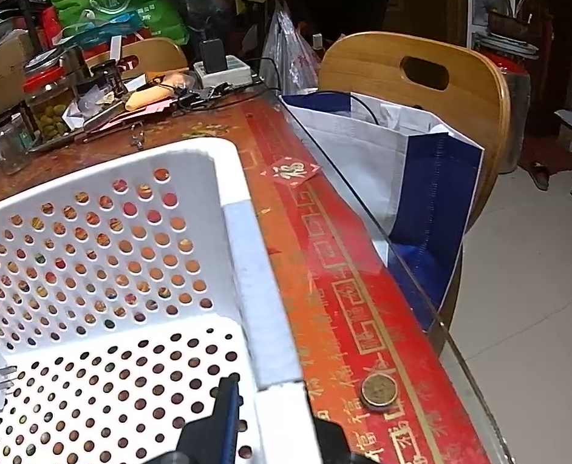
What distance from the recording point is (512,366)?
3.273 ft

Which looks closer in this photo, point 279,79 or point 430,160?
point 430,160

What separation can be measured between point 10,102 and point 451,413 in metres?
1.259

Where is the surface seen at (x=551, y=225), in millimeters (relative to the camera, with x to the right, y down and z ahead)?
(1341, -95, 1547)

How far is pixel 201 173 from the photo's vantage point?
0.183 meters

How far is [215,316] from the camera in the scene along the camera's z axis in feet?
0.782

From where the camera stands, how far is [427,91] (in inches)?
22.27

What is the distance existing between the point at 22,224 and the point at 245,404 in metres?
0.169

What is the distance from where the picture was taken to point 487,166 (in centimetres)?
44.6

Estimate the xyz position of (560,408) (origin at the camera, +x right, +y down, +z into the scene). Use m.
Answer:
(0.891, 0.505, 0.847)

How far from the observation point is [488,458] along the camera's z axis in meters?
0.159

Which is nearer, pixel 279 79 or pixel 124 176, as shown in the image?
pixel 124 176

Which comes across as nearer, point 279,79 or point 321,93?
point 321,93

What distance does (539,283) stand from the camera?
1.263 meters

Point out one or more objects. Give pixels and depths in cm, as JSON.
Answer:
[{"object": "coin", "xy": [379, 391], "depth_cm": 19.6}, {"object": "power strip", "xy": [229, 76], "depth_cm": 68.5}]

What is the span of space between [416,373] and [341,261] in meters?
0.110

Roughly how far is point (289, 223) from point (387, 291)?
0.111 meters

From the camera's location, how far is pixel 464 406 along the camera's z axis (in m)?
0.187
